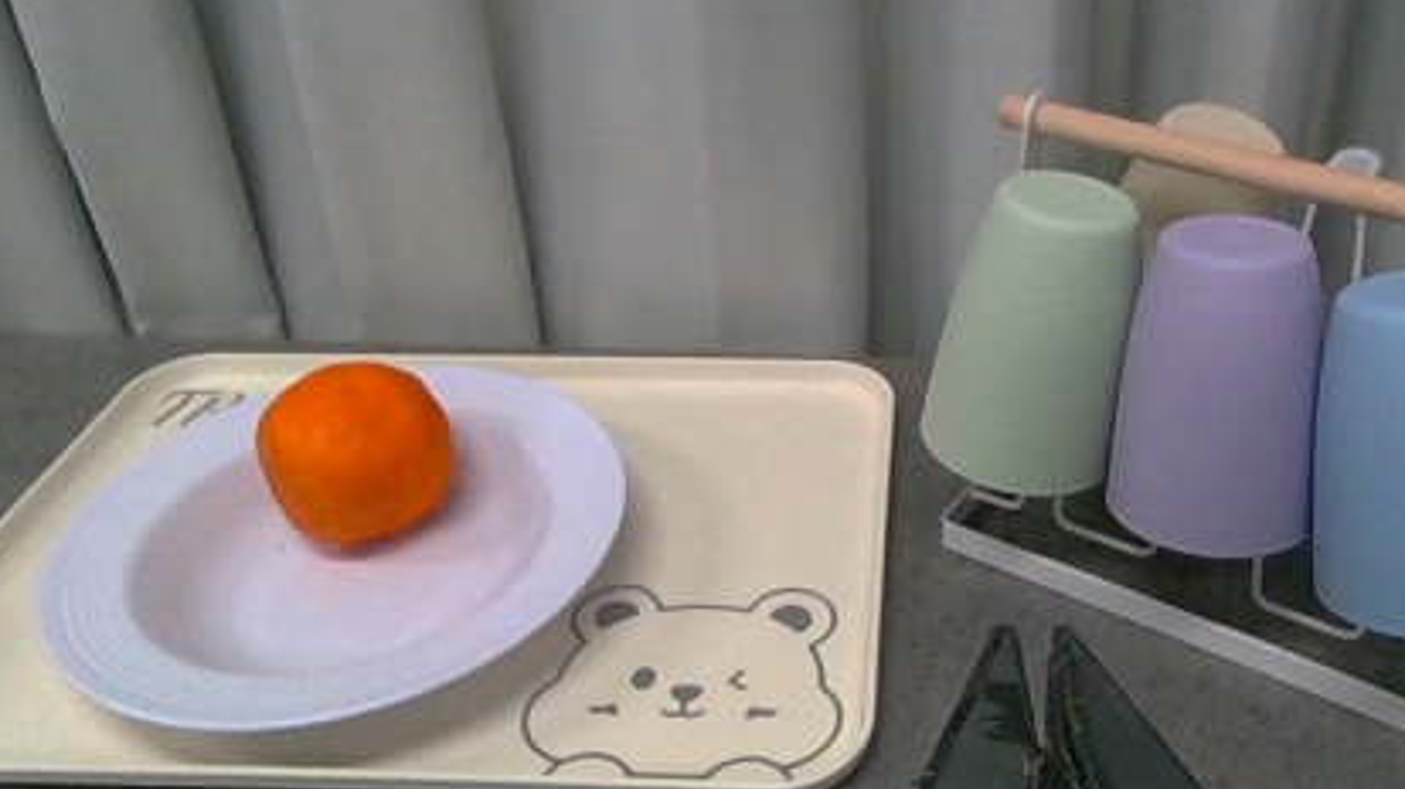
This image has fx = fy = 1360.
Q: Is the orange seen at (358, 454) less than 40 millimeters in width?
A: No.
Q: Move the orange seen at (358, 454), not the camera: which way, horizontally, gets it centred in the image?
A: right
Q: Given the orange seen at (358, 454), is the plate seen at (175, 627) down or up from it in the picture?
A: down
Q: Determine whether the plate seen at (175, 627) must move left or right to become horizontally centred in the image.
A: right
